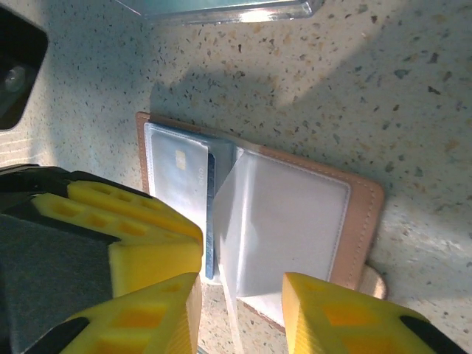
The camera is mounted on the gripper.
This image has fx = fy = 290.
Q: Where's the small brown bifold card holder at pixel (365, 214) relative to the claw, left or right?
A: Right, no doubt.
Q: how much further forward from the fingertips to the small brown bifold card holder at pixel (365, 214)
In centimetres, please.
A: It's 3.5 cm.
